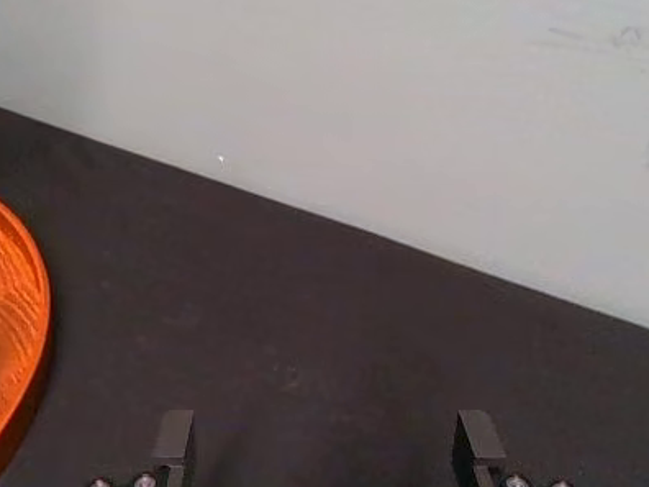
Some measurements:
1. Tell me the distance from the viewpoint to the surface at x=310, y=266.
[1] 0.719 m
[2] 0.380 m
2
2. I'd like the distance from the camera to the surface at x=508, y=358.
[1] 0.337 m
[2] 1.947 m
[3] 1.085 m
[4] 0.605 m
1
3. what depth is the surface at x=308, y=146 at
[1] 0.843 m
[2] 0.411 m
2
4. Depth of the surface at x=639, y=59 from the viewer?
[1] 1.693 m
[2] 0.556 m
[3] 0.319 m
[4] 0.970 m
3
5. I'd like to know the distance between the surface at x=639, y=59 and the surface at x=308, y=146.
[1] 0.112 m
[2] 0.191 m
2
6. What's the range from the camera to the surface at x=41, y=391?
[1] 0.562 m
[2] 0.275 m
2
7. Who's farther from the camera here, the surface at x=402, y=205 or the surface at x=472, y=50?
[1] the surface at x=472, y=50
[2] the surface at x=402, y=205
2
